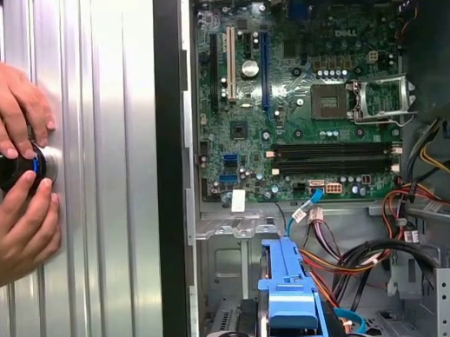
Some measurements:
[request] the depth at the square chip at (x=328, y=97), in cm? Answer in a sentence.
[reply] From where the picture was taken, the square chip at (x=328, y=97) is about 42 cm away.
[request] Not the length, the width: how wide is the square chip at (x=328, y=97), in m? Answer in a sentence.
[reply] Width-wise, the square chip at (x=328, y=97) comes in at 0.04 m.
